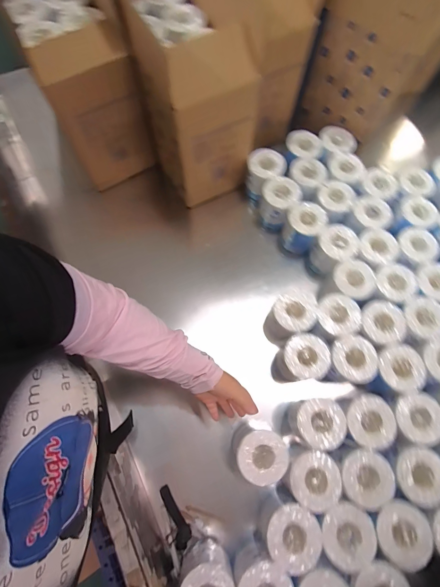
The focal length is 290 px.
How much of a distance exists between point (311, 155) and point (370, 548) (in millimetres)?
904

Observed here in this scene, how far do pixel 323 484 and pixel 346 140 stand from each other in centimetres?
88.9

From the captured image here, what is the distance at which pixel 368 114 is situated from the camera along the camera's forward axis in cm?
82.7

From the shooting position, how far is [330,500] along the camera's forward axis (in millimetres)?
546

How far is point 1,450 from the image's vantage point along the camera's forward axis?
19.0 centimetres

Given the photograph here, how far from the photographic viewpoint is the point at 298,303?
26.60 inches

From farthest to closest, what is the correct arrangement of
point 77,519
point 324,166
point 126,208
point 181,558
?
point 126,208 > point 324,166 > point 181,558 > point 77,519

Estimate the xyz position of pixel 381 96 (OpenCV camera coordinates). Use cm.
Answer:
(42.7, -52.1, 77.2)

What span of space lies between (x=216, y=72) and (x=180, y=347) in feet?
1.827

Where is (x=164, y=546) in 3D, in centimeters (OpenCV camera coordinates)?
(-11.3, 50.9, 58.7)

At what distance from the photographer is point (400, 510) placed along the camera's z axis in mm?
550

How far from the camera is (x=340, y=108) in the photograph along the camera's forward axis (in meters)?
0.855

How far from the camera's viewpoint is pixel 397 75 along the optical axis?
0.724 metres

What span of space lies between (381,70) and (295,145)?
0.252 meters

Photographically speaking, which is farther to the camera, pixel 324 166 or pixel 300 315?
pixel 324 166

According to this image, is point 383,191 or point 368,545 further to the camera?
point 383,191

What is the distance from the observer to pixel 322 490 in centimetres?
55.0

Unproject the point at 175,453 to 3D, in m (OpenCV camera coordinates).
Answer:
(-0.105, 0.382, 0.695)

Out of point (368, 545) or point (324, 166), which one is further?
point (324, 166)

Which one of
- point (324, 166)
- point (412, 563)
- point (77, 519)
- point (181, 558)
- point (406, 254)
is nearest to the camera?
point (77, 519)

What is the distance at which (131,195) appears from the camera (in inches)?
41.29

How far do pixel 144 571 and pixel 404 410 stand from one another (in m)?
0.559

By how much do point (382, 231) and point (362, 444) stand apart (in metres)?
0.508
